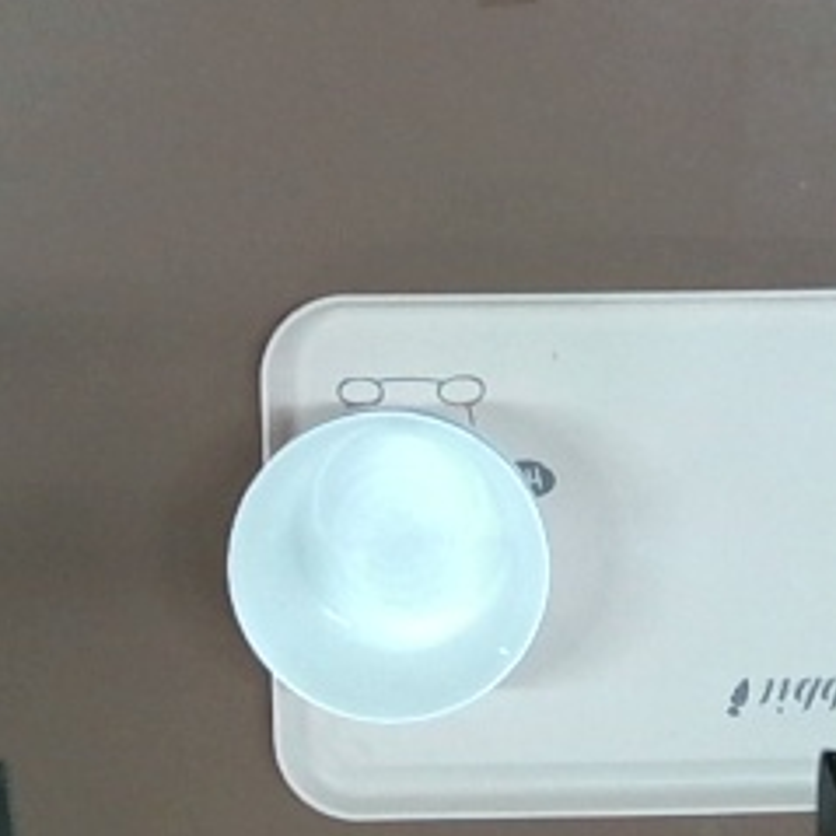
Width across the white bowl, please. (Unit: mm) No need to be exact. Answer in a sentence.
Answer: Side to side, the width of the white bowl is about 119 millimetres.
